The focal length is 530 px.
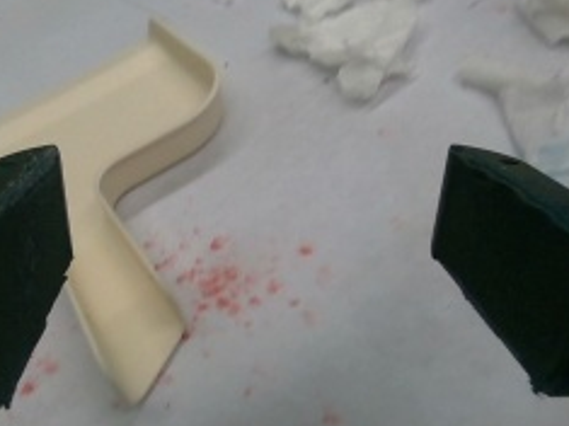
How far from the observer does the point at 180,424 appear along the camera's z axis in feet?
0.49

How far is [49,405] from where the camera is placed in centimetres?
15.6

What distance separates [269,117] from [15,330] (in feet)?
0.56

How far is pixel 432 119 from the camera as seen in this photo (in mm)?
222

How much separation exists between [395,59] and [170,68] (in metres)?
0.11

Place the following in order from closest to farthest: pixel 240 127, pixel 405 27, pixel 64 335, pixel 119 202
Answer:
1. pixel 64 335
2. pixel 119 202
3. pixel 240 127
4. pixel 405 27

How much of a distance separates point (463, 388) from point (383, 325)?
2.8 cm

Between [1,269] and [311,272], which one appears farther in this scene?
[311,272]

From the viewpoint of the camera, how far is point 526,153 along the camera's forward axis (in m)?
0.20

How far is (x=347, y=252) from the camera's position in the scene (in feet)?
0.60

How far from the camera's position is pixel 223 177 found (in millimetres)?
213

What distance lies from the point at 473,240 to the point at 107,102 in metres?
0.21

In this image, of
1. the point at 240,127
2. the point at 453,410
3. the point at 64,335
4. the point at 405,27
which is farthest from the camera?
the point at 405,27

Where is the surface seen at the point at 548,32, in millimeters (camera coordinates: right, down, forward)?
(117, -81, 249)

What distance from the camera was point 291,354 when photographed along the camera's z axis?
6.33 inches

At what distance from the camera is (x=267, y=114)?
0.24 m

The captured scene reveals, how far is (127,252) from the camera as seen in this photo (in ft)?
0.62

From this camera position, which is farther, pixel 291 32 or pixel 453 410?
pixel 291 32

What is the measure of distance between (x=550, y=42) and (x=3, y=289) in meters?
0.25

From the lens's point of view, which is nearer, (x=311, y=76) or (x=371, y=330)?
(x=371, y=330)

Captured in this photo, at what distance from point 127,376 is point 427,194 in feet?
0.40

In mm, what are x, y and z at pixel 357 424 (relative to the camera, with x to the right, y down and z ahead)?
(19, 58, 146)

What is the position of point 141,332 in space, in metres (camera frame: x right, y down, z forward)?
(-0.048, 0.040, 0.170)
